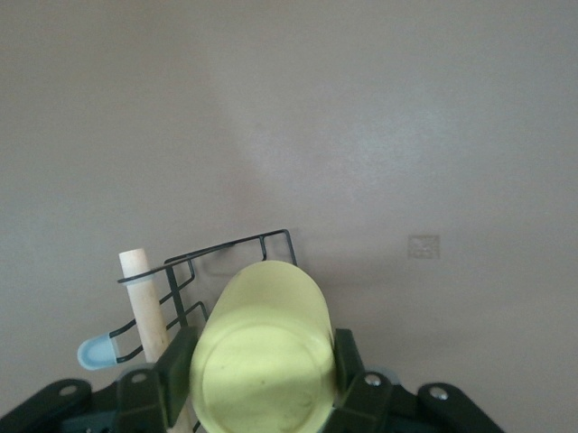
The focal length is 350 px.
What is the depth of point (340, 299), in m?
0.351
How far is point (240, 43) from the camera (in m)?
0.358
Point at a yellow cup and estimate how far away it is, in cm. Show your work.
Pixel: (264, 364)
Edges: (196, 346), (331, 346)
Apparent size = 331 - 196 = 135 px
Physical size: about 5.3 cm
Depth = focal length * physical size / apparent size = 350 * 5.3 / 135 = 13.7 cm
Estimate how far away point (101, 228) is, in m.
0.381
